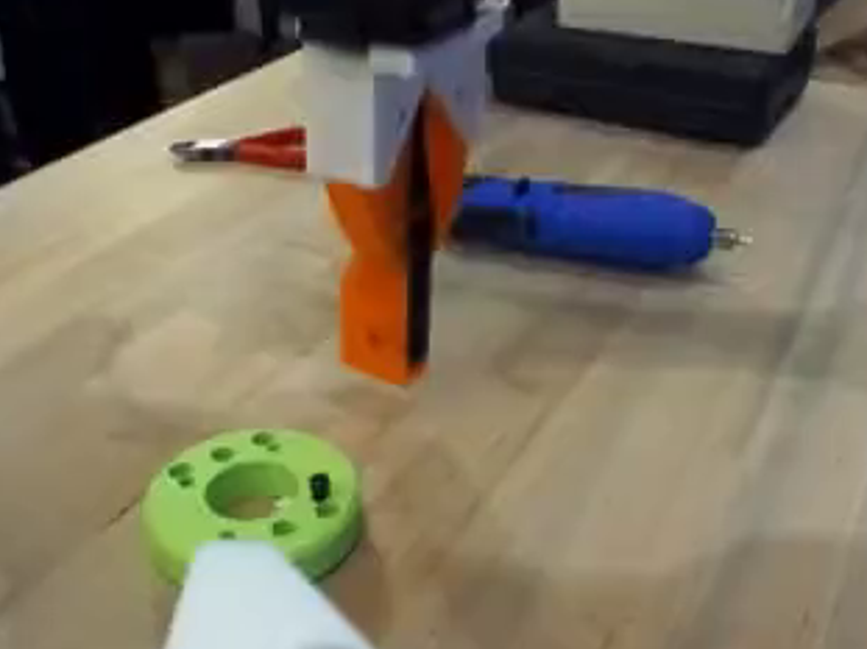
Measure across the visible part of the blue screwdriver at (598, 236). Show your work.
Real span ≈ 4.4 cm
Opposite edges: (596, 263), (604, 188)
Apparent span = sqrt((604 - 596)^2 + (263 - 188)^2) = 75 px
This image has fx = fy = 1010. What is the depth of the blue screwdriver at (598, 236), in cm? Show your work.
Distance from the camera = focal length * real span / apparent span = 1010 * 4.4 / 75 = 59.3 cm
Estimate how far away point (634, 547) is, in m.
0.419
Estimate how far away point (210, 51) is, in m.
2.516
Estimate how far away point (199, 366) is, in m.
0.532
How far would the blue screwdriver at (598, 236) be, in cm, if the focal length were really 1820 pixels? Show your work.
Distance from the camera = focal length * real span / apparent span = 1820 * 4.4 / 75 = 106.8 cm
